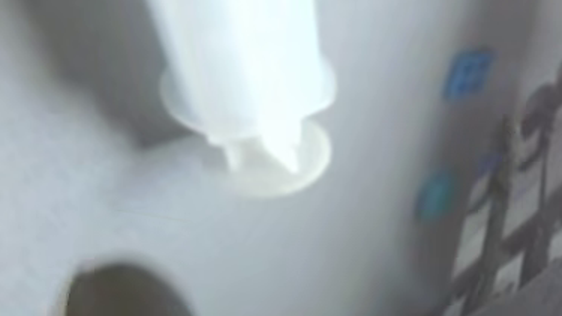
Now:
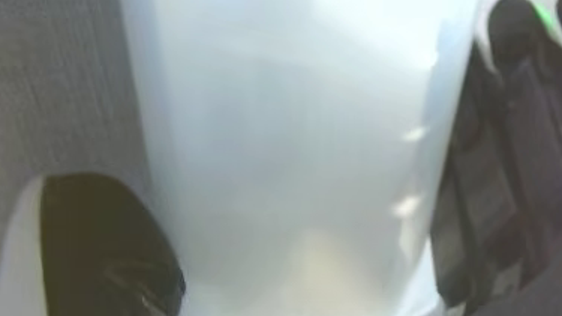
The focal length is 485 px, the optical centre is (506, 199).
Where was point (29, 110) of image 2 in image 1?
out of view
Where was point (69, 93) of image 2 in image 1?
out of view
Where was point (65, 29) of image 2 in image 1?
out of view
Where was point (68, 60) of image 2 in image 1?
out of view
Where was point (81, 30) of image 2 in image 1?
out of view
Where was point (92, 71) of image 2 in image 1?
out of view
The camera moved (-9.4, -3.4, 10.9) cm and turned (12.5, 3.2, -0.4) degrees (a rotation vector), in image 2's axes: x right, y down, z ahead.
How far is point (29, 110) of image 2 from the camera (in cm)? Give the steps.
In image 1: out of view, so can't triangulate
Estimated depth ≈ 10.4 cm
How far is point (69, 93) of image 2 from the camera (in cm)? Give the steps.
In image 1: out of view, so can't triangulate
Estimated depth ≈ 10.9 cm
